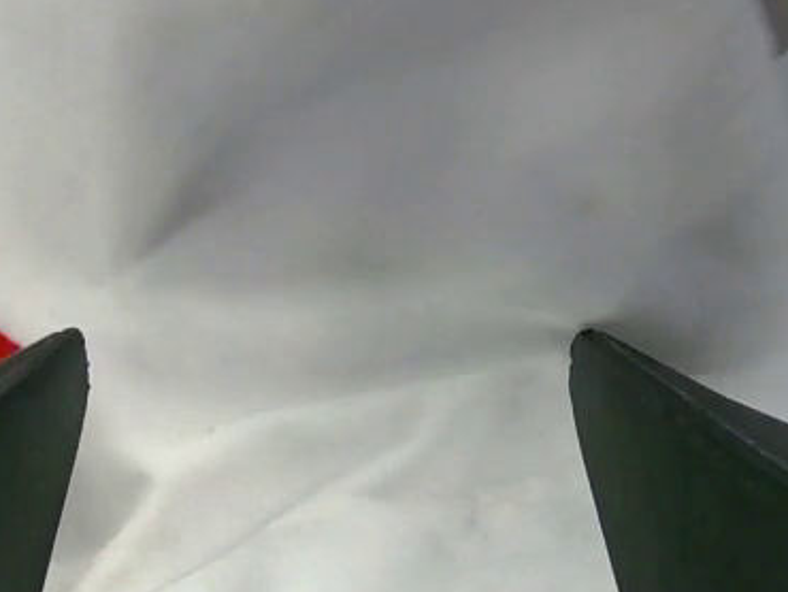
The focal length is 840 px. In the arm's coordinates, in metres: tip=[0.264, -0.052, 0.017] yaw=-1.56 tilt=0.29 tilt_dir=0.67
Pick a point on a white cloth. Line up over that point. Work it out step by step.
White cloth: at (309, 62)
Going straight down, the gripper lands at: (339, 307)
Gap right in the image ≈ -0.004 m
Gap up in the image ≈ 0.051 m
Image right, in the arm's axes = (cos(yaw), sin(yaw)) = (cos(-1.56), sin(-1.56)) = (0.011, -1.000)
Image up, in the arm's axes = (-sin(yaw), cos(yaw)) = (1.000, 0.011)
Move = gap right × image right + gap up × image up = -0.004 × (0.011, -1.000) + 0.051 × (1.000, 0.011) = (0.051, 0.005) m
New position = tip + move = (0.264, -0.052) + (0.051, 0.005) = (0.315, -0.047) m
Length of the move = √(0.051² + 0.005²) = 0.051 m
Lined up before the move (within 0.02 m)? 0.051 ≥ 0.02, so no
